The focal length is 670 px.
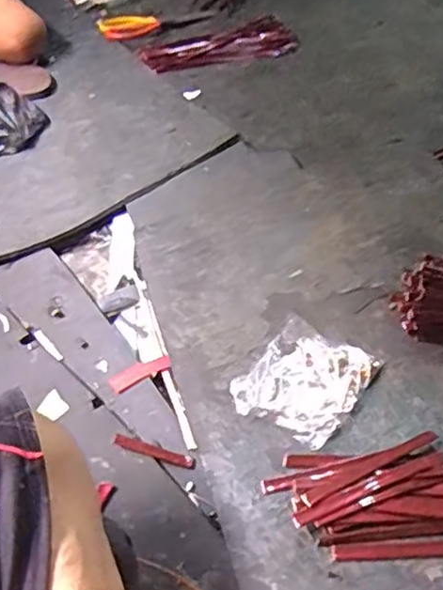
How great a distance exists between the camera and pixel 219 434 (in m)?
0.680

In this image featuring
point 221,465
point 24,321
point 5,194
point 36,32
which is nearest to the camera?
point 221,465

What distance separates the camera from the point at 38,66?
1195 mm

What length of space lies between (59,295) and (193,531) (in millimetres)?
352

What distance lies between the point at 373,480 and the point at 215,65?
0.783 meters

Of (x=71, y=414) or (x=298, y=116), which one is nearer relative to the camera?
(x=71, y=414)

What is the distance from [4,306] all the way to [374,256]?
1.497 ft

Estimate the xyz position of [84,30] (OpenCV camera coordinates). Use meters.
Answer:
(-0.265, -0.511, 1.285)

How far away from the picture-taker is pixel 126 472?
654mm

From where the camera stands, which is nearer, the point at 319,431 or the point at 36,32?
the point at 319,431

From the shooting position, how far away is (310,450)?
2.162ft

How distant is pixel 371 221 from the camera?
2.761ft

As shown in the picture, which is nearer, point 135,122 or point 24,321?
point 24,321

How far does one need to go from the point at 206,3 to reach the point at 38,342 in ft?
2.760

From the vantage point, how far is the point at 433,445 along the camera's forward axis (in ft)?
2.079

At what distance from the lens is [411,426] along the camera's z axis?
66.8cm

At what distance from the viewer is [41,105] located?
3.747 feet

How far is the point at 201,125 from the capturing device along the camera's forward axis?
102.2 centimetres

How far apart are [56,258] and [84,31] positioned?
60.7 centimetres

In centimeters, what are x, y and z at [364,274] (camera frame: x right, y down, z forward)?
(17.3, -2.4, 80.5)

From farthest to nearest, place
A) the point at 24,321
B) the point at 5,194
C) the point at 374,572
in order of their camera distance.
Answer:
1. the point at 5,194
2. the point at 24,321
3. the point at 374,572

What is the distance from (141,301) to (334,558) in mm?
380

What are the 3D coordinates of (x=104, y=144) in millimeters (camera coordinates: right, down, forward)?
(-184, -238, 1050)
